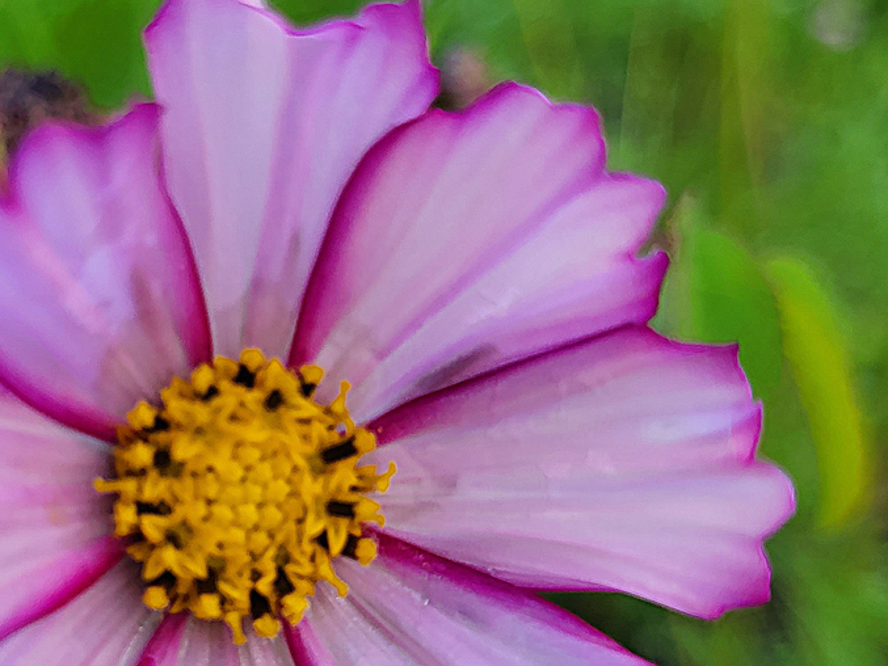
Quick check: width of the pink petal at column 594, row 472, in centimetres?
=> 1.8 centimeters
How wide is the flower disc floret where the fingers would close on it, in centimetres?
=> 2.0 centimeters
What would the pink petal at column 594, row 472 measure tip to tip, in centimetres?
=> 2.9 centimeters
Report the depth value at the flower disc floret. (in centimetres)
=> 12.3 centimeters
